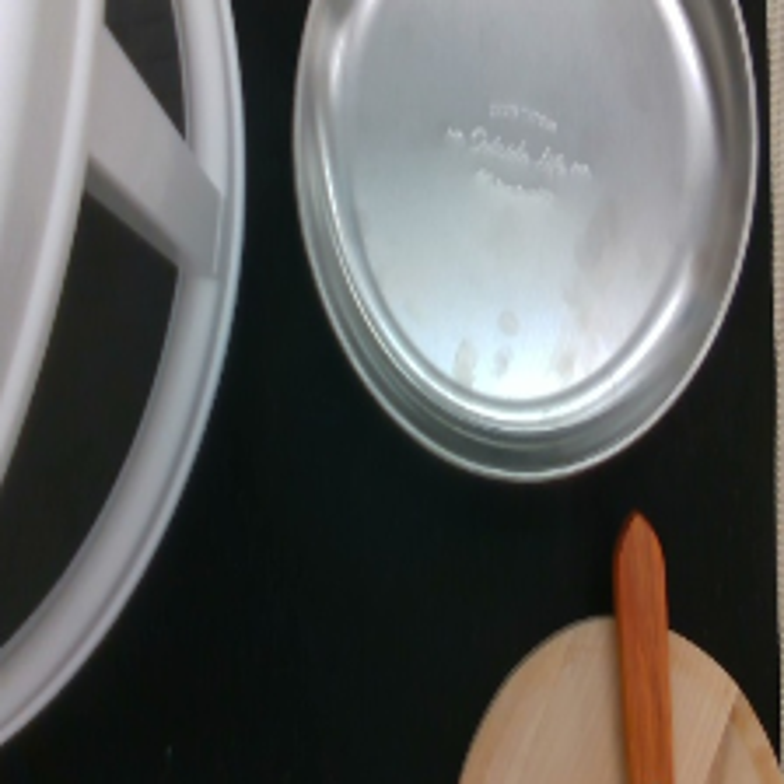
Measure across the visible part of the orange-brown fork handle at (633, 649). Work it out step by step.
Physical span ≈ 1.7 cm
Edge pixels: (616, 650), (665, 648)
Apparent span = √((665 − 616)² + (650 − 648)²) = 49 px
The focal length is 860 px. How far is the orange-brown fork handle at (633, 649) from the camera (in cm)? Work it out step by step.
Depth = focal length × physical span ÷ apparent span = 860 × 1.7 ÷ 49 = 29.8 cm
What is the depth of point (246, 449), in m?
0.320
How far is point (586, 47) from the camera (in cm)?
32.4
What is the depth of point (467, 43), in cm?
32.4
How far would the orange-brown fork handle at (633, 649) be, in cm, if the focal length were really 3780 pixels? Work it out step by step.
Depth = focal length × physical span ÷ apparent span = 3780 × 1.7 ÷ 49 = 131.1 cm
